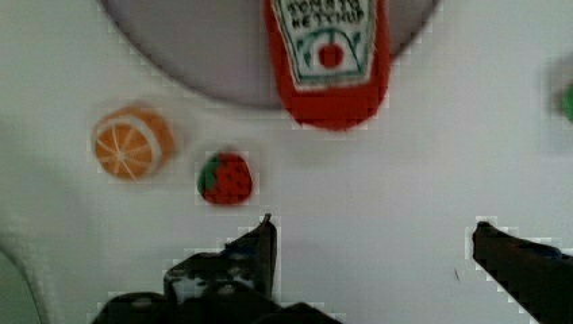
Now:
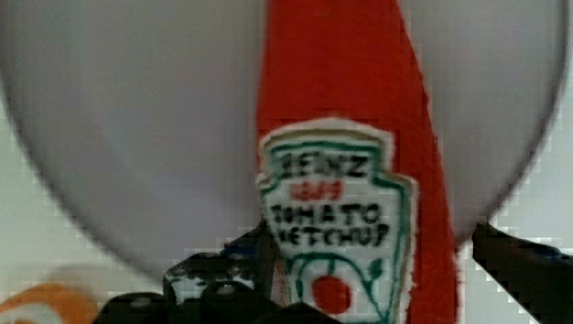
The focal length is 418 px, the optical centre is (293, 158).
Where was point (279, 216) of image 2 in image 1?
moved
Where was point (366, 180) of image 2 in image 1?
out of view
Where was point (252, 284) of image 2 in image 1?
on the gripper
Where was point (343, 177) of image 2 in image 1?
out of view
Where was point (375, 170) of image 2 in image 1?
out of view
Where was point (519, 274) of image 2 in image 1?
on the gripper
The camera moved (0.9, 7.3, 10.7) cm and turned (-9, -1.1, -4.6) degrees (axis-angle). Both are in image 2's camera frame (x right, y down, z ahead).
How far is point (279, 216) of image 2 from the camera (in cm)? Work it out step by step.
Match in image 1: it moved, so can't triangulate
Estimated depth ≈ 15.0 cm
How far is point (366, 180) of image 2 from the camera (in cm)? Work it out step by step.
Match in image 1: out of view, so can't triangulate
Estimated depth ≈ 14.8 cm
